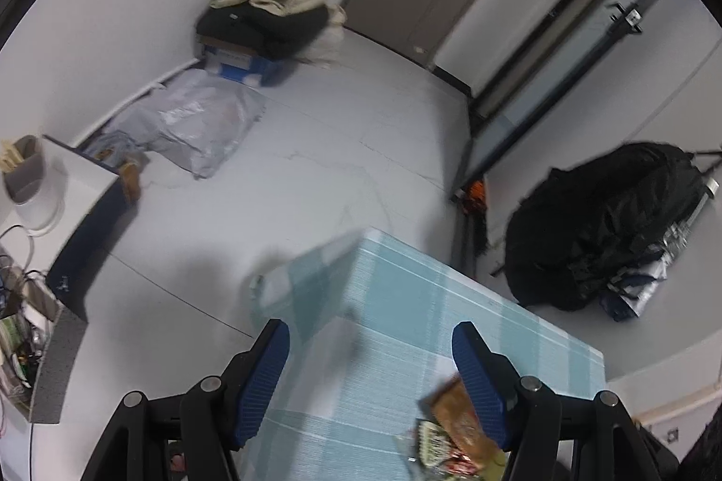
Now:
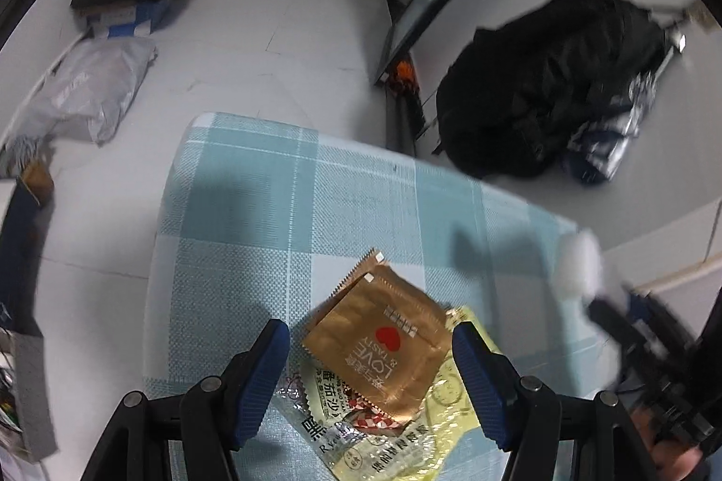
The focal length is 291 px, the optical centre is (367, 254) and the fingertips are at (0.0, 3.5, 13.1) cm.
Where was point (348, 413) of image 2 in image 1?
[445, 459]
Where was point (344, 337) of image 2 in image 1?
[454, 410]
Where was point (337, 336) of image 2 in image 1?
[450, 409]
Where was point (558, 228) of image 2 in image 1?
[589, 357]
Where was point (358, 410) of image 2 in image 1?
[453, 458]
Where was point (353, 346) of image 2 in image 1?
[459, 416]
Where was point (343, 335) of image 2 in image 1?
[454, 409]
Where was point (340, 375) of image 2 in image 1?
[450, 434]
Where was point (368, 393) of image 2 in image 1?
[464, 447]
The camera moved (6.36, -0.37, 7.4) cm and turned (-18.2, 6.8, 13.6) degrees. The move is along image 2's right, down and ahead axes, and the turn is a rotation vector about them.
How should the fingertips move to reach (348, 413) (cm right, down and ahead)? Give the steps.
Same point in image 1: (445, 459)
Lens distortion: too large to triangulate
Depth by eye ≈ 11.8 cm
Right of the camera ≈ -0.9 cm
Down from the camera ≈ 7.2 cm
From the fingertips = (right, down, depth) - fingertips = (-0.9, 7.2, 11.8) - (0.0, 3.5, 13.1) = (-0.9, 3.7, -1.3) cm
Between the fingers? no
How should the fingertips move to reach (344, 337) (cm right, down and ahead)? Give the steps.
Same point in image 1: (454, 410)
Lens distortion: too large to triangulate
Depth by eye ≈ 12.5 cm
Right of the camera = (x - centre x) × depth / focal length = (344 - 367) × 12.5 / 291 = -1.0 cm
Down from the camera = (y - centre y) × depth / focal length = (337 - 254) × 12.5 / 291 = 3.6 cm
From the fingertips = (right, down, depth) - fingertips = (-1.0, 3.6, 12.5) - (0.0, 3.5, 13.1) = (-1.0, 0.1, -0.6) cm
Between the fingers? yes
